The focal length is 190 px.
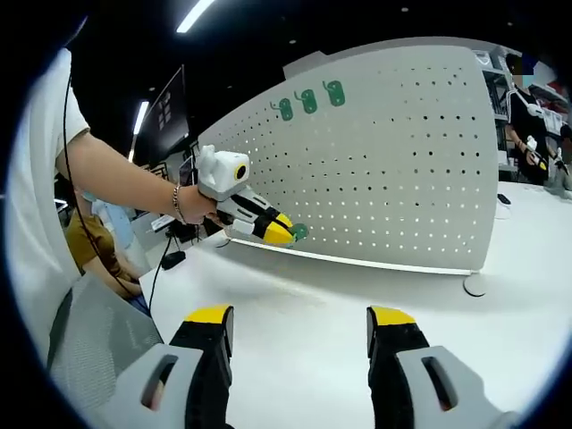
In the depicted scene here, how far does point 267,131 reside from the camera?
35.6 cm

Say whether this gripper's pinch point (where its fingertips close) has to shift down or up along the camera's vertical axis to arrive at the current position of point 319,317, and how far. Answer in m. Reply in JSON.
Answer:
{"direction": "down", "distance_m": 0.092}

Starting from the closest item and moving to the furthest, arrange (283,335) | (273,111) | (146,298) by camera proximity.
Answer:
(283,335), (273,111), (146,298)

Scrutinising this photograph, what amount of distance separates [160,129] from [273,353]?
105.8 centimetres

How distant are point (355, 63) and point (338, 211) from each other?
0.26 m

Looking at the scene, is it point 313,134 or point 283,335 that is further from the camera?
point 313,134

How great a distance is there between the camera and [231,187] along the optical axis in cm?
27.2

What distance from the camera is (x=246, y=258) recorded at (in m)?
0.48

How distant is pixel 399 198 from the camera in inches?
10.34

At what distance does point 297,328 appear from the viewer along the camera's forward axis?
0.24 m

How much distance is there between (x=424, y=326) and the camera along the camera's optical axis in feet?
0.59

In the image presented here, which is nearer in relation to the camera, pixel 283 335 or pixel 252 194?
pixel 283 335

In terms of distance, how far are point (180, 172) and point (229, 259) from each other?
82.1 cm

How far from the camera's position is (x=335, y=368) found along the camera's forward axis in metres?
0.17

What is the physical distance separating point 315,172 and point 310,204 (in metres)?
0.07

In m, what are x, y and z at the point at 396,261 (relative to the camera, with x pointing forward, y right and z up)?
(0.304, 0.182, -0.076)

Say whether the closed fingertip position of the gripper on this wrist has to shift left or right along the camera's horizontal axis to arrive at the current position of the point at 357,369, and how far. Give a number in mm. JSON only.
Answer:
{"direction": "right", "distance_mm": 59}

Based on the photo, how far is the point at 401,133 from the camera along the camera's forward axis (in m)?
0.22

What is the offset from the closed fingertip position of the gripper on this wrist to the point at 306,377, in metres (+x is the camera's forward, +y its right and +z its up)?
(0.037, 0.000, -0.130)

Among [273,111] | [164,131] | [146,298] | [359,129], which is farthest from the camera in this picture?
[164,131]

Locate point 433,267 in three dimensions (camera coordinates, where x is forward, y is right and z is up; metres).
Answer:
(0.262, 0.243, -0.085)

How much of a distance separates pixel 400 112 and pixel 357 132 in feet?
0.26

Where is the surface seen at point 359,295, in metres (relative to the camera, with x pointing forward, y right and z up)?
(0.279, 0.103, -0.124)

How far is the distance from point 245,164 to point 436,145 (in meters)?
0.29

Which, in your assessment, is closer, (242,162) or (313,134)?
(242,162)

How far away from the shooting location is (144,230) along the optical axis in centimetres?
313.8

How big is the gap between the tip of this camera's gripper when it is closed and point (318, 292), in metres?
0.20
